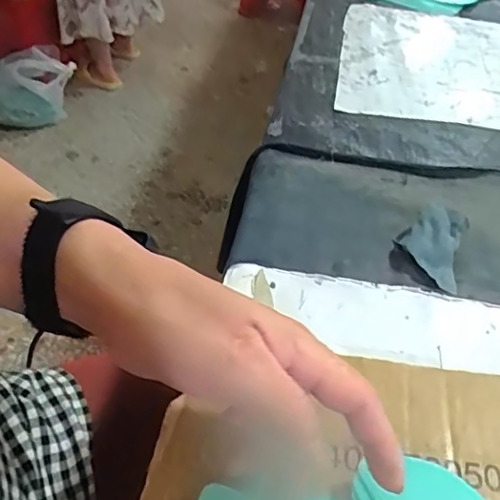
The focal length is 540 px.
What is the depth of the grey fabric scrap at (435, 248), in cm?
42.8
